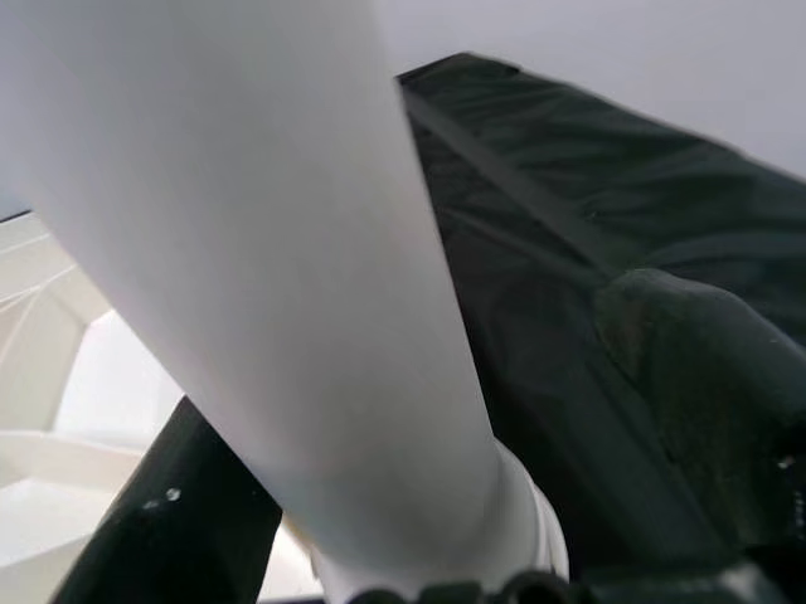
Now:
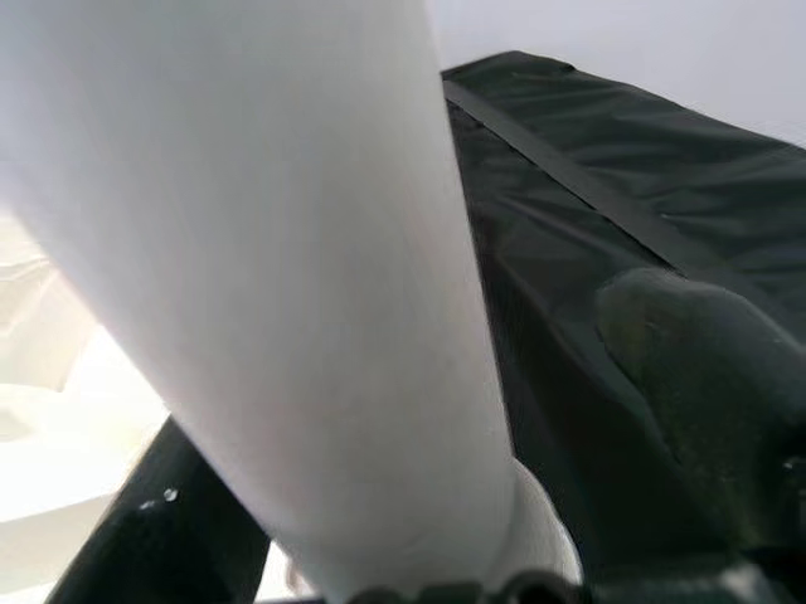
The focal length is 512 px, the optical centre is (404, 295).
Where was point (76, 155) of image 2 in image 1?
out of view
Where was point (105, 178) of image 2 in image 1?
out of view
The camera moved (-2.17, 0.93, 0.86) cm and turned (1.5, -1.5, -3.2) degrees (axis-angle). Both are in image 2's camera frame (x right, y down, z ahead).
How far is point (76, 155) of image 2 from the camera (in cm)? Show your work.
In image 1: out of view, so can't triangulate
Depth by eye ≈ 5.0 cm
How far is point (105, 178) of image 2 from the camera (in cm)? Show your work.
In image 1: out of view, so can't triangulate
Depth by eye ≈ 5.2 cm
